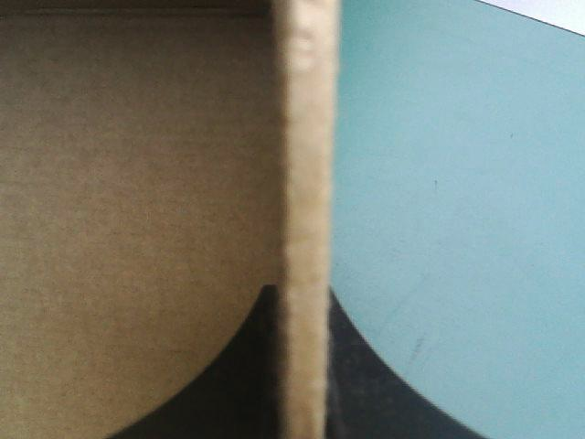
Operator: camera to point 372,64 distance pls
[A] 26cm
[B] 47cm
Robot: [B]
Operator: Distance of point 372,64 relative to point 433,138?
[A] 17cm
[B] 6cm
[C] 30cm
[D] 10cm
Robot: [D]
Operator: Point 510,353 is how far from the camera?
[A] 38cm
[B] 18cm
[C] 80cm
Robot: [A]
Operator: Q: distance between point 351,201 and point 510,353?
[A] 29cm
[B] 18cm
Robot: [B]
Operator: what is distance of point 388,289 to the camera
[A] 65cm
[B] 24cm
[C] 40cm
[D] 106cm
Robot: [C]
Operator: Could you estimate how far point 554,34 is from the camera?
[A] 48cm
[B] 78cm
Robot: [A]
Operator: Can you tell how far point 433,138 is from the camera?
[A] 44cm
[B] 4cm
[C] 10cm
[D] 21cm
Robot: [A]
